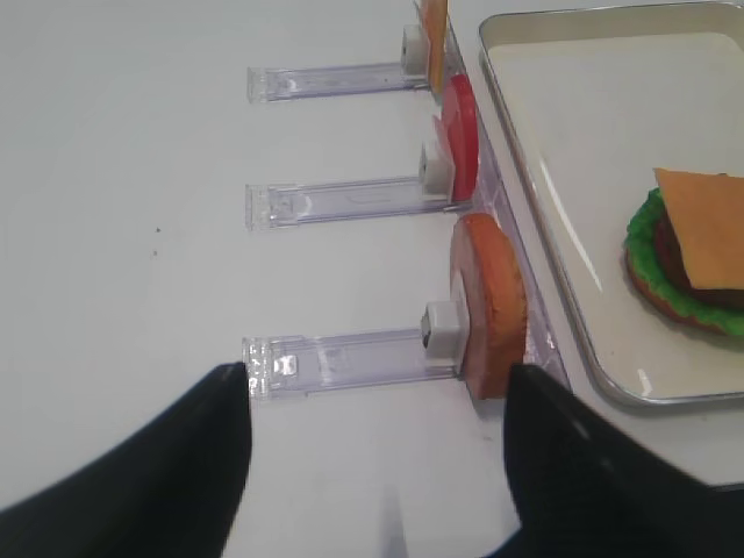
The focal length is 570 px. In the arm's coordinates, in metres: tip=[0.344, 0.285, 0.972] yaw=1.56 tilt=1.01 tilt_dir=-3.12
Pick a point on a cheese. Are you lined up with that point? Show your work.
Cheese: pixel (703, 204)
Where the gripper would land if lowered straight down: (391, 550)
Error right in the image: about 0.190 m
Error up in the image: about 0.174 m
Image right, in the arm's axes = (cos(yaw), sin(yaw)) = (cos(1.56), sin(1.56)) = (0.011, 1.000)
Image up, in the arm's axes = (-sin(yaw), cos(yaw)) = (-1.000, 0.011)
Move = error right * image right + error up * image up = 0.190 * (0.011, 1.000) + 0.174 * (-1.000, 0.011) = (-0.172, 0.192) m
New position = tip + move = (0.344, 0.285) + (-0.172, 0.192) = (0.172, 0.477) m
Length of the move = sqrt((-0.172)^2 + 0.192^2) = 0.258 m
Lined up (within 0.02 m)? 0.258 >= 0.02, so no
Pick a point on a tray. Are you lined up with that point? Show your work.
Tray: pixel (610, 93)
Where the gripper would land if lowered straight down: (391, 550)
Error right in the image: about 0.191 m
Error up in the image: about 0.339 m
Image right, in the arm's axes = (cos(yaw), sin(yaw)) = (cos(1.56), sin(1.56)) = (0.011, 1.000)
Image up, in the arm's axes = (-sin(yaw), cos(yaw)) = (-1.000, 0.011)
Move = error right * image right + error up * image up = 0.191 * (0.011, 1.000) + 0.339 * (-1.000, 0.011) = (-0.337, 0.195) m
New position = tip + move = (0.344, 0.285) + (-0.337, 0.195) = (0.007, 0.480) m
Length of the move = sqrt((-0.337)^2 + 0.195^2) = 0.389 m
Lined up (within 0.02 m)? 0.389 >= 0.02, so no
